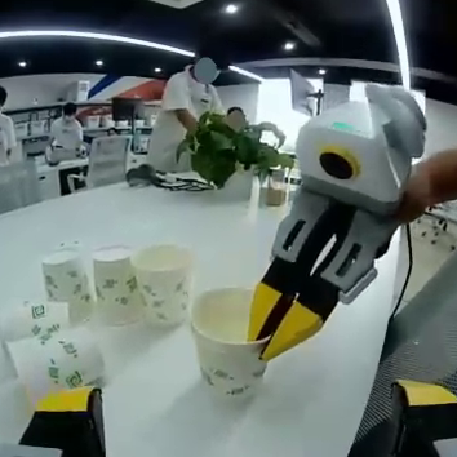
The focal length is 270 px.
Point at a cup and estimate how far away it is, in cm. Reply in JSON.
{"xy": [159, 284], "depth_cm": 27.6}
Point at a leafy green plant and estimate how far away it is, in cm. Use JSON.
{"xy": [220, 149], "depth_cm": 78.3}
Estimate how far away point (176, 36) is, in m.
3.42
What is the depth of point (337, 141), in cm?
14.3
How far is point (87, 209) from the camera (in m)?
0.77
